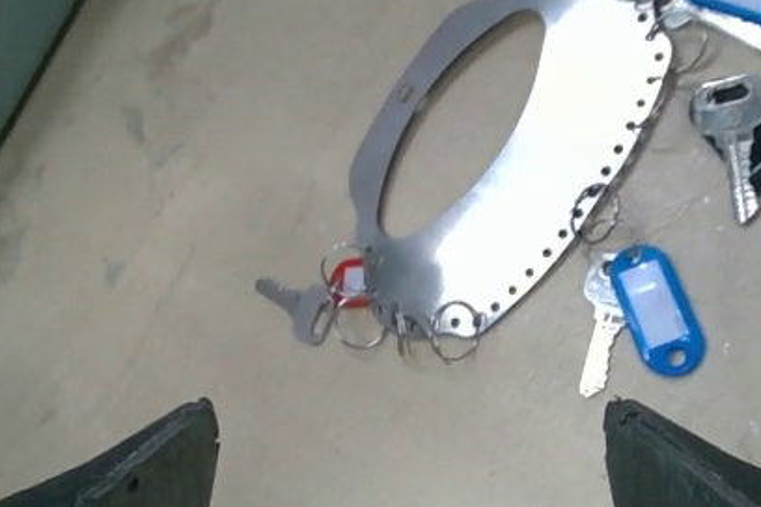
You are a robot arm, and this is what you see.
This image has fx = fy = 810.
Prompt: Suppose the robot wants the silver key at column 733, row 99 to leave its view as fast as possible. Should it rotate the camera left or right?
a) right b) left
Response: b) left

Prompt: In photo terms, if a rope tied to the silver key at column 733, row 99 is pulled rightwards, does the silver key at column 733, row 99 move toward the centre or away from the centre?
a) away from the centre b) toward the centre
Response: a) away from the centre

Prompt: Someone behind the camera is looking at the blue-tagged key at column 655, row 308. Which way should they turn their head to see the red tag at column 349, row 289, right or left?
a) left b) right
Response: a) left

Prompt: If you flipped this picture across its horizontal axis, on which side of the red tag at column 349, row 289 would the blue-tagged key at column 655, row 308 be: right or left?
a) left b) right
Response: b) right

